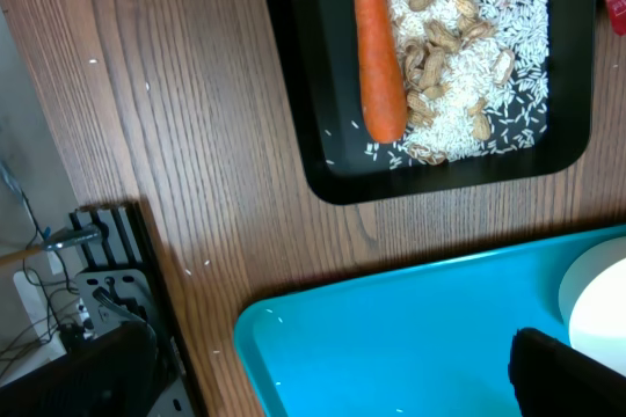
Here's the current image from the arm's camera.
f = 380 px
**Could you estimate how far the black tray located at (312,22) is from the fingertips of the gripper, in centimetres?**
Distance from the claw tips to the black tray located at (312,22) is estimated at 23.7 cm.

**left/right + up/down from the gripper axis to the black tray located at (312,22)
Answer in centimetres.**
To line the gripper up with the black tray located at (312,22) in its own frame, it should move 1.4 cm left and 7.4 cm up.

